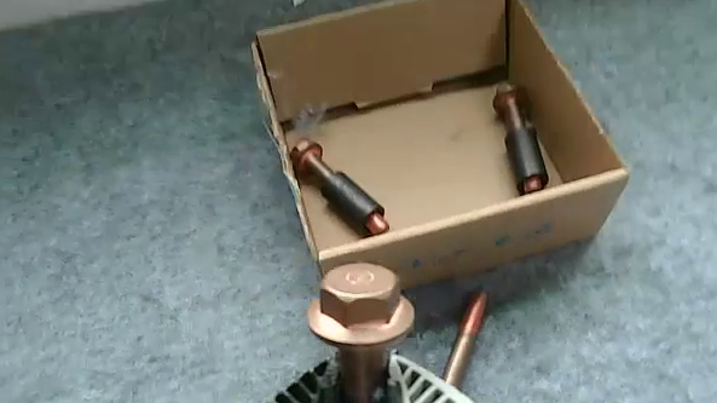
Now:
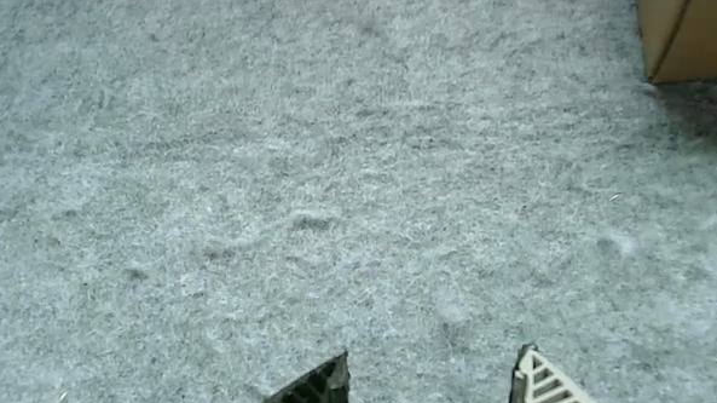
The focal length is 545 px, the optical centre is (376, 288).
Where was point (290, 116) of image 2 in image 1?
[97, 371]
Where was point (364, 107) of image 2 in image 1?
[152, 355]
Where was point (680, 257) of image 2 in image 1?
out of view
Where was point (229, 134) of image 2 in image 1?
[49, 394]
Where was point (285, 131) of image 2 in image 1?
[95, 383]
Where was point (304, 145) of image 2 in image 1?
[110, 391]
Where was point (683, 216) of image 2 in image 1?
hidden
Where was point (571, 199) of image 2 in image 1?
hidden
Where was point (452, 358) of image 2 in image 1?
out of view
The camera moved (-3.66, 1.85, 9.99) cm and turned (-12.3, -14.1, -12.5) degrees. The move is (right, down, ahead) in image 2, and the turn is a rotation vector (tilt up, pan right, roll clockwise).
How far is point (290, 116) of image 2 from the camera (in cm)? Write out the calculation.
Match in image 1: (97, 371)
Lens distortion: small
Without the rotation = (97, 371) rotated by (12.3, 14.1, 12.5) degrees = (251, 208)
Disparity in y = 208 - 116 = 92 px
Pixels from centre = 208 - 288 = -80 px
Depth = (focal length * move down - pixels from centre * move ahead) / disparity = (545 * 1.85 - (-80) * 9.99) / 92 = (1008.25 - (-799.2)) / 92 = 1807.45 / 92 = 19.6 cm
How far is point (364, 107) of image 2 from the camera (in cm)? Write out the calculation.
Match in image 1: (152, 355)
Lens distortion: small
Without the rotation = (152, 355) rotated by (12.3, 14.1, 12.5) degrees = (300, 204)
Disparity in y = 204 - 107 = 97 px
Pixels from centre = 204 - 288 = -84 px
Depth = (focal length * move down - pixels from centre * move ahead) / disparity = (545 * 1.85 - (-84) * 9.99) / 97 = (1008.25 - (-839.16)) / 97 = 1847.41 / 97 = 19.0 cm
